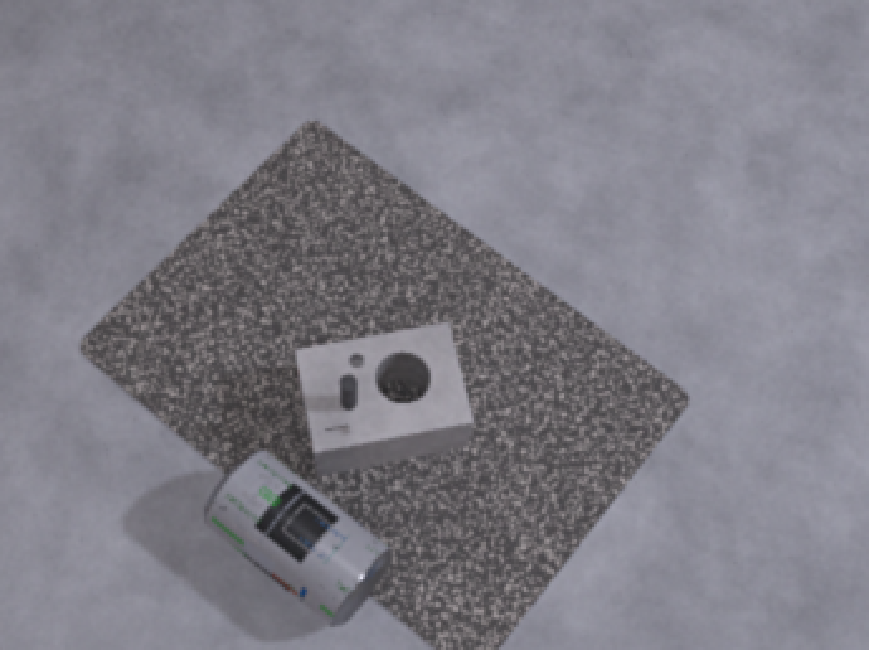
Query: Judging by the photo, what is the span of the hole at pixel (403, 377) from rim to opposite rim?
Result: 0.04 metres
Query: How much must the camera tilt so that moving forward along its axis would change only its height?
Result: 24°
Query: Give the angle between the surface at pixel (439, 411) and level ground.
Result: 1°
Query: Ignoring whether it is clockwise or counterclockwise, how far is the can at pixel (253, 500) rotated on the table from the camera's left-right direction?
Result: 37°
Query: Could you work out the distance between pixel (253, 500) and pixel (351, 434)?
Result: 0.08 metres
